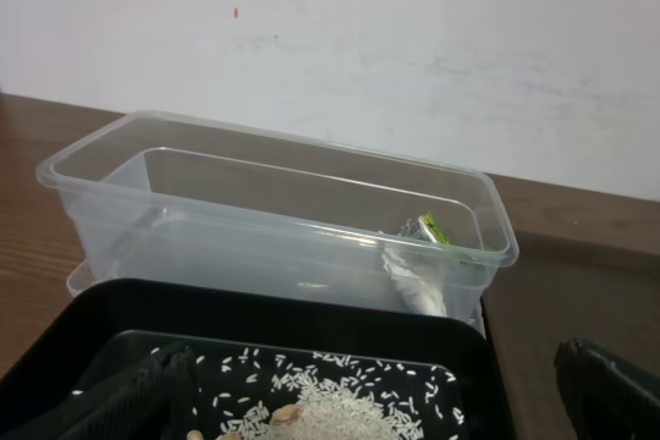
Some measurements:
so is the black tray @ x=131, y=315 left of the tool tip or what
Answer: Yep
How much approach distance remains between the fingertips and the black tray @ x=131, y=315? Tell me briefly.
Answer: Roughly 14.1 cm ahead of the tips.
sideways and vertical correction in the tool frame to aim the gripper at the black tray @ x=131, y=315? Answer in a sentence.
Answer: You'd move 16.6 cm to the left and 10.4 cm down.
